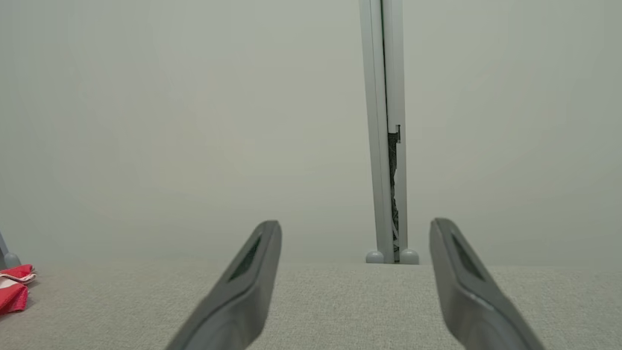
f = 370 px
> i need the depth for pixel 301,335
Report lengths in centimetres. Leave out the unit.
33.9
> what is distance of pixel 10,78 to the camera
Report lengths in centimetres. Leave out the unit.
85.6
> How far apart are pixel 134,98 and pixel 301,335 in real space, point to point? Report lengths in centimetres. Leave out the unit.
64.8
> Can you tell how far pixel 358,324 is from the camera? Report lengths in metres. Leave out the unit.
0.343
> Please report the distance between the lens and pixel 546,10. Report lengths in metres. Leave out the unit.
0.562
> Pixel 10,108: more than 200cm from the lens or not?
No.
